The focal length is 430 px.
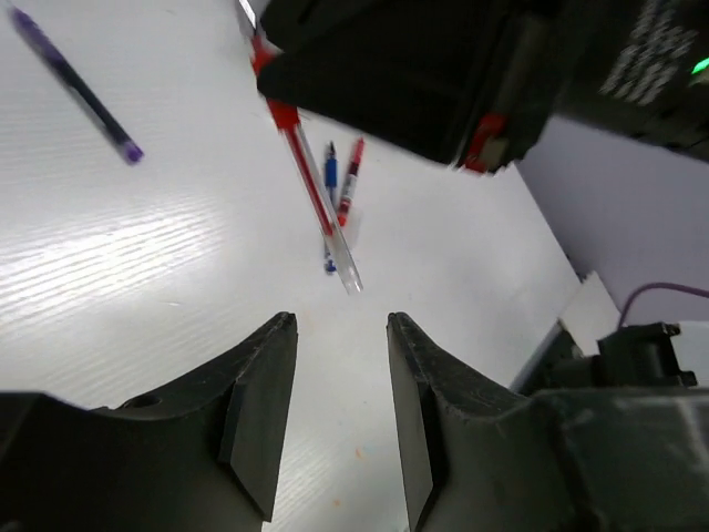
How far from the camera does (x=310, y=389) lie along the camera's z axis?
31.1 centimetres

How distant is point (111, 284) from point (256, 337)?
0.182 meters

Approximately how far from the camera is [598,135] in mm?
639

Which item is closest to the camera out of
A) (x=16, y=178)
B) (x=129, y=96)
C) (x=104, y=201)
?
(x=16, y=178)

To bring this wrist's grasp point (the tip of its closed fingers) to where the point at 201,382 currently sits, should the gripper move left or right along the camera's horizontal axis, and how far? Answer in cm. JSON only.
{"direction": "left", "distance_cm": 2.5}

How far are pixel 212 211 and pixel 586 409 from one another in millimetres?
310

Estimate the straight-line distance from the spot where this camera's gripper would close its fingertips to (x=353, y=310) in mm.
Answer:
214

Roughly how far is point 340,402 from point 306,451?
0.146ft

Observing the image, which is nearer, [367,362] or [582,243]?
[367,362]

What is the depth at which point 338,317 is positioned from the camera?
1.150 feet

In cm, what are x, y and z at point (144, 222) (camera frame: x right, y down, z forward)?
(-13.8, -3.2, 27.9)

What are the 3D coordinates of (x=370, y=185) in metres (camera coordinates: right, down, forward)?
(0.013, -0.086, 0.434)

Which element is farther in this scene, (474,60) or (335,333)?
(335,333)

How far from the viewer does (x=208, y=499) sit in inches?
2.70

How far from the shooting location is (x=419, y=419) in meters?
0.073

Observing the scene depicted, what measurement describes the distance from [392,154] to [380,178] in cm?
4.7

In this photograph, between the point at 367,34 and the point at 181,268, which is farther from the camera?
the point at 181,268

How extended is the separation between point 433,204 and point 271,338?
40.4 cm

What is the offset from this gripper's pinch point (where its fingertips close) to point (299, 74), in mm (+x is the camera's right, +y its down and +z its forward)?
(-15, -87, 6)

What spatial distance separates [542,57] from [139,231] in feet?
0.812

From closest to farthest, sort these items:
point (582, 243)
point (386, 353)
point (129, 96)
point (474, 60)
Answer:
point (474, 60)
point (129, 96)
point (386, 353)
point (582, 243)

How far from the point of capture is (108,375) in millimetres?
236

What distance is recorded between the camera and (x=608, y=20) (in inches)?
4.64

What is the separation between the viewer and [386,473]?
1.066ft

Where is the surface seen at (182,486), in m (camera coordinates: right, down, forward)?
(-0.024, 0.030, 0.060)

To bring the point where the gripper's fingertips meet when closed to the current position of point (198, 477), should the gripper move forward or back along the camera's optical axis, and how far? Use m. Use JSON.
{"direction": "back", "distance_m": 0.088}

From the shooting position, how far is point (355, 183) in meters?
0.409
